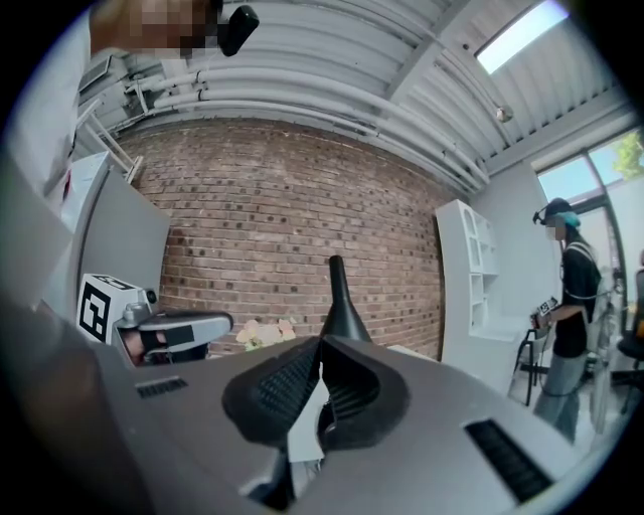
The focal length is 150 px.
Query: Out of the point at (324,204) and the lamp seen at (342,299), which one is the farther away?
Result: point at (324,204)
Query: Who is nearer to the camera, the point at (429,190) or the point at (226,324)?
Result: point at (226,324)
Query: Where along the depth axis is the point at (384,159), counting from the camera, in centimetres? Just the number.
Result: 131.6
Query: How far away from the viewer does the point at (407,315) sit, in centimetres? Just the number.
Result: 105.9
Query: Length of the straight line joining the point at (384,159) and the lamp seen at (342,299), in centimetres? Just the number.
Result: 156.6
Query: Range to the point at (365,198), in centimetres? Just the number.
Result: 112.9
